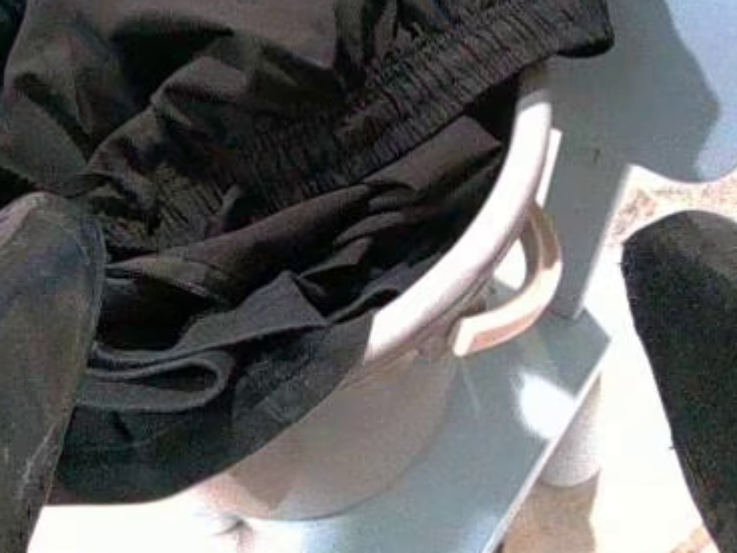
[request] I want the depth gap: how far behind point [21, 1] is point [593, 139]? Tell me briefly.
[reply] by 6.4 centimeters
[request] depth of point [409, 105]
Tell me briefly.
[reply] Roughly 32.9 centimeters from the viewpoint.
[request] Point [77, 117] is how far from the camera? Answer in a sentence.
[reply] Point [77, 117] sits about 36.0 centimeters away.
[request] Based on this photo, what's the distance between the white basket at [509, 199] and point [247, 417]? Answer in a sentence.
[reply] The distance is about 13.1 centimeters.
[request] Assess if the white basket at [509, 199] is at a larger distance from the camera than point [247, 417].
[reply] yes
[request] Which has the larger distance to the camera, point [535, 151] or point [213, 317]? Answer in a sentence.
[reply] Point [535, 151], it's more distant.
